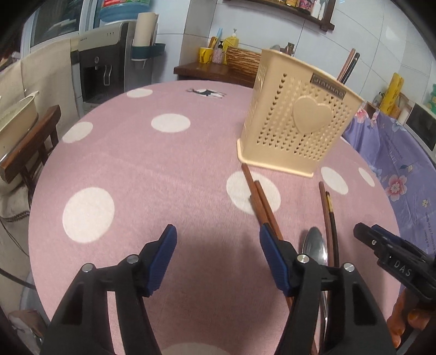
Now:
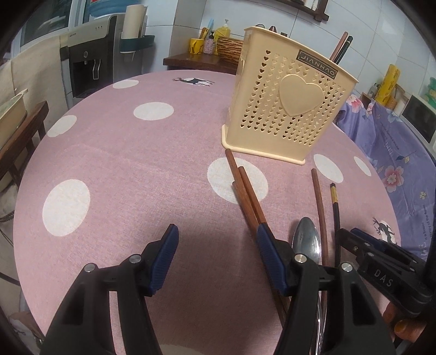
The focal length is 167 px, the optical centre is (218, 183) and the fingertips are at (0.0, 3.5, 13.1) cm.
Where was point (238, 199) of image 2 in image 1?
[254, 211]
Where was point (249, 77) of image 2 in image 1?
[267, 98]
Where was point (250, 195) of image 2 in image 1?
[266, 206]
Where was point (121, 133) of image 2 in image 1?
[139, 143]
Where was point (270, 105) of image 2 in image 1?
[284, 124]
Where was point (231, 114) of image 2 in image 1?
[248, 131]
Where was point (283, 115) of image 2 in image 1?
[295, 132]
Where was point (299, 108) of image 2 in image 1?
[310, 127]
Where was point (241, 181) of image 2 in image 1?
[257, 194]
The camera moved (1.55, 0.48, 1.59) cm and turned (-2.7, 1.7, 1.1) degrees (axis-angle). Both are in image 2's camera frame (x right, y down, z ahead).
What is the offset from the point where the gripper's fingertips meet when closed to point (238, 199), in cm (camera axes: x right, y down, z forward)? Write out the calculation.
Match in image 1: (254, 211)
Lens distortion: too large to triangulate
Depth ≈ 16.7 cm
Right of the camera = (x - centre x) × depth / focal length = (238 - 218) × 16.7 / 167 = 2.0 cm
Down from the camera = (y - centre y) × depth / focal length = (199 - 183) × 16.7 / 167 = 1.6 cm
Offset = (right, down, depth) - fingertips = (2.0, 1.6, 16.7) - (0.0, 3.5, 13.1) = (2.0, -1.9, 3.6) cm
Is that point where the fingertips would close? no
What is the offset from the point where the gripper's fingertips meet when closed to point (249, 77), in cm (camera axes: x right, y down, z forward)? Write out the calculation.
Match in image 1: (267, 98)
Lens distortion: too large to triangulate
Depth ≈ 14.1 cm
Right of the camera ≈ 3.1 cm
Down from the camera ≈ -10.5 cm
Offset = (right, down, depth) - fingertips = (3.1, -10.5, 14.1) - (0.0, 3.5, 13.1) = (3.1, -14.0, 1.0) cm
Is that point where the fingertips would close? no
